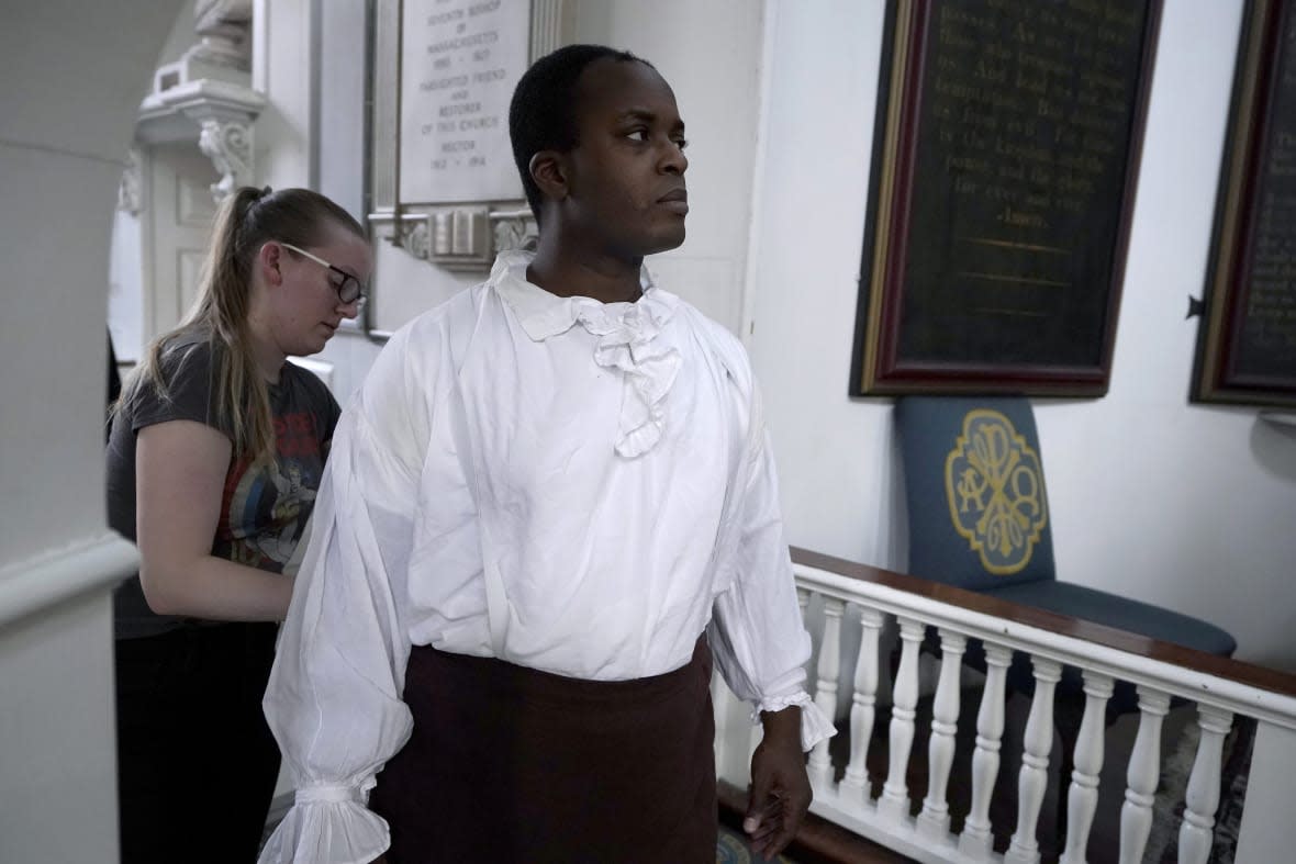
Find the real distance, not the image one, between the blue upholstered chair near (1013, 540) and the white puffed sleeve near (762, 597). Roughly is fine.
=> 1.2 meters
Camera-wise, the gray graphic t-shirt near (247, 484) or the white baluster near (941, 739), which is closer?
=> the gray graphic t-shirt
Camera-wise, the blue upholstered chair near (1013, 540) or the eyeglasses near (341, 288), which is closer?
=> the eyeglasses
